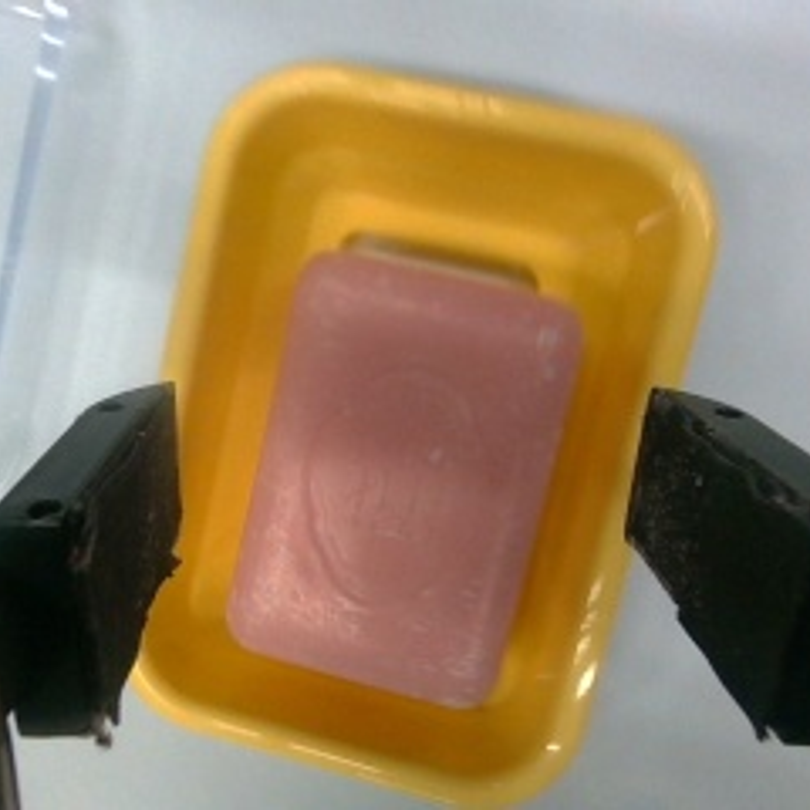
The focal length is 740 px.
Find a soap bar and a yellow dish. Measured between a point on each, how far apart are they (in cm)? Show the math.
Soap bar: at (430, 352), depth ≈ 12.7 cm
Yellow dish: at (531, 187), depth ≈ 14.1 cm
Difference in the image plane ≈ 3.9 cm
Depth difference = 14.1 - 12.7 = 1.4 cm
Straight-line distance = √(difference in the image plane² + depth difference²) = √(3.9² + 1.4²) = 4.1 cm
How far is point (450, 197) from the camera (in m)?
0.150
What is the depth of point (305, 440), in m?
0.131
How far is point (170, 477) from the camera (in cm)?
10.6
